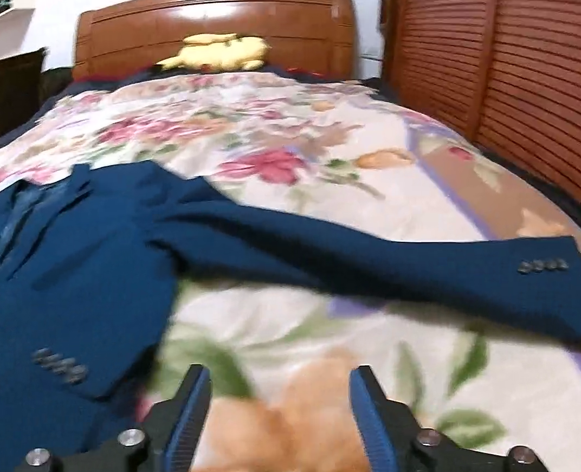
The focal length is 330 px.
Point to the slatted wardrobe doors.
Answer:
(580, 81)

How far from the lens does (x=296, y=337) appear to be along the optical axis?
19.7 cm

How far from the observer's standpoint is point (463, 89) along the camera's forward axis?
72.4 centimetres

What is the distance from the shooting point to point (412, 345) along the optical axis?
185 millimetres

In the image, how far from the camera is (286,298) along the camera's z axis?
227 mm

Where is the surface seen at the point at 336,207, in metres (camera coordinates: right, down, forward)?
(0.046, -0.029, 0.331)

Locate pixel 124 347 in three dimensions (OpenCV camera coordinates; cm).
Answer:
(-10.2, 6.6, 18.0)

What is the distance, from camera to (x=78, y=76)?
4.714 ft

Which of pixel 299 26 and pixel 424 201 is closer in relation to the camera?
pixel 424 201

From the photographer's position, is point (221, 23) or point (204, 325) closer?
point (204, 325)

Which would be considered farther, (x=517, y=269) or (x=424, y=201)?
(x=424, y=201)

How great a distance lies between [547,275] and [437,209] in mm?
129

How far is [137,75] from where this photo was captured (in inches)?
51.11

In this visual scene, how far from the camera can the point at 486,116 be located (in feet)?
2.078

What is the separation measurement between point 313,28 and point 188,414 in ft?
5.872

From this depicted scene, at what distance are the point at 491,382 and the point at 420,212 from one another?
19.1 cm

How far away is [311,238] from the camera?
243mm

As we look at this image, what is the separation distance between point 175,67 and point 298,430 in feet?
5.093
